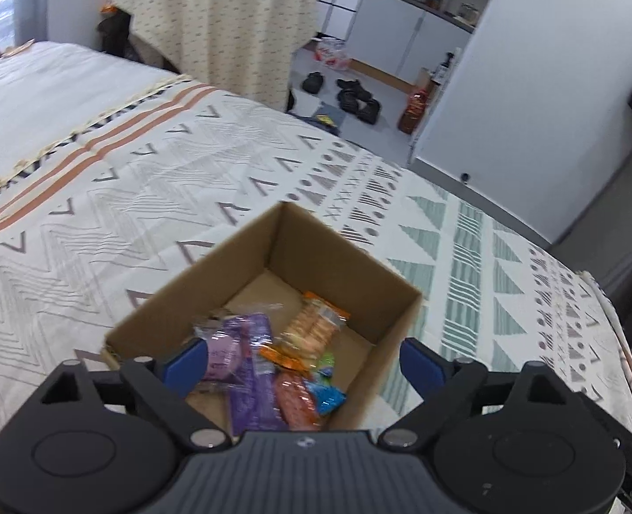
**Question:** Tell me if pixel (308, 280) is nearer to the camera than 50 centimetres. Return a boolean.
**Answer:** True

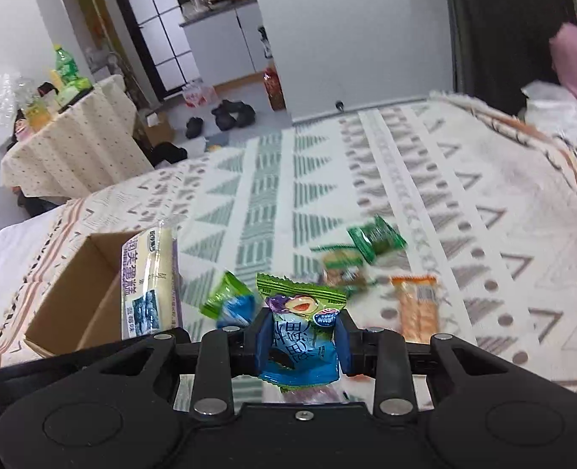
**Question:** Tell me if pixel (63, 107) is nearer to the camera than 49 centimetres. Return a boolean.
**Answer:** False

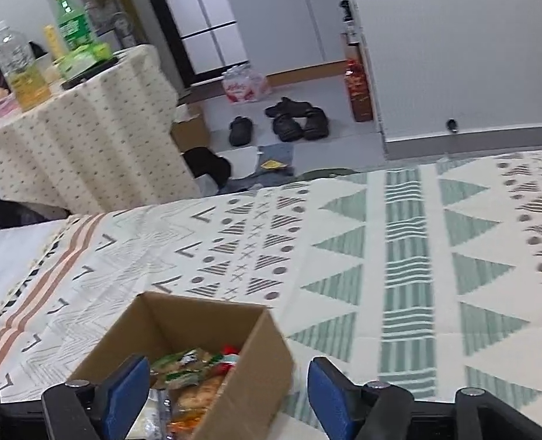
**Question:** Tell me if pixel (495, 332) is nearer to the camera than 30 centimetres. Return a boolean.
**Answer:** False

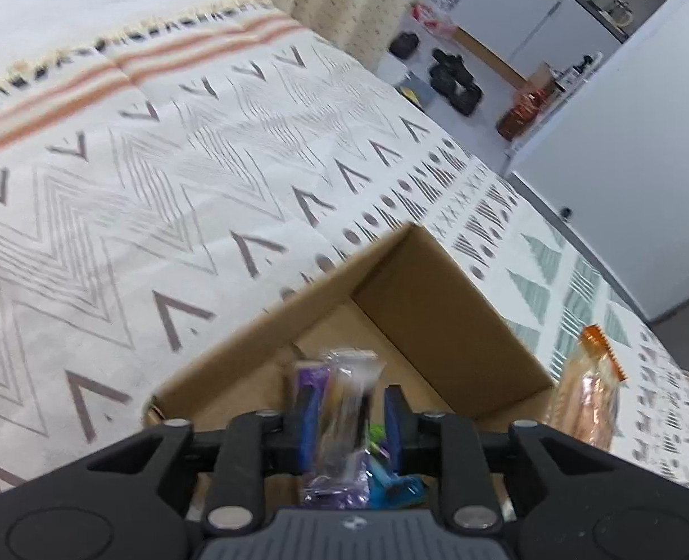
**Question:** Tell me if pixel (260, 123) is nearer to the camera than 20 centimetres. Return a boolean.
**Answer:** False

